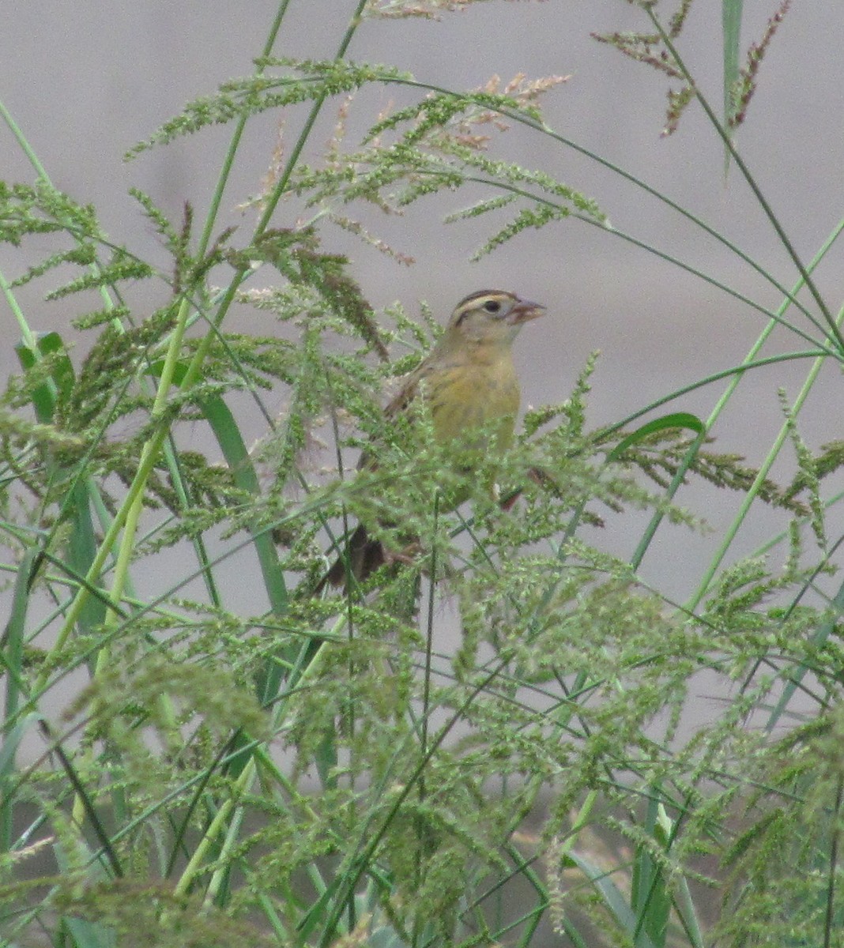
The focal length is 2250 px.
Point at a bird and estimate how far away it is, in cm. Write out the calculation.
Position in the image: (452, 403)
Edge pixels: (344, 584), (515, 295)
Apparent size = sqrt((515 - 344)^2 + (584 - 295)^2) = 336 px
Real size ≈ 15.0 cm
Depth = focal length * real size / apparent size = 2250 * 15.0 / 336 = 100.4 cm
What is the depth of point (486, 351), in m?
1.020
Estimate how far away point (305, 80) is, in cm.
61.4
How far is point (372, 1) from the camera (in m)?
0.646
